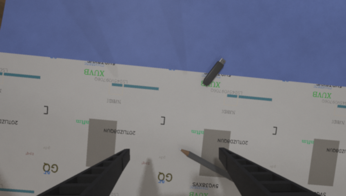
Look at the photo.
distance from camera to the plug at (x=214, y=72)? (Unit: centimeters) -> Maybe 23.0 centimeters.
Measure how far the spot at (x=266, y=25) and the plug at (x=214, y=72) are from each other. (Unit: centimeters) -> ~10.4 centimeters
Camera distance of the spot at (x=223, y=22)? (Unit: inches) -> Close to 9.1 inches.
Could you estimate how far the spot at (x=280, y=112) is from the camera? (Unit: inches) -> I'd estimate 9.5 inches.
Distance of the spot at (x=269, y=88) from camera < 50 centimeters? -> yes
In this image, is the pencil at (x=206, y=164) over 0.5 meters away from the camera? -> no
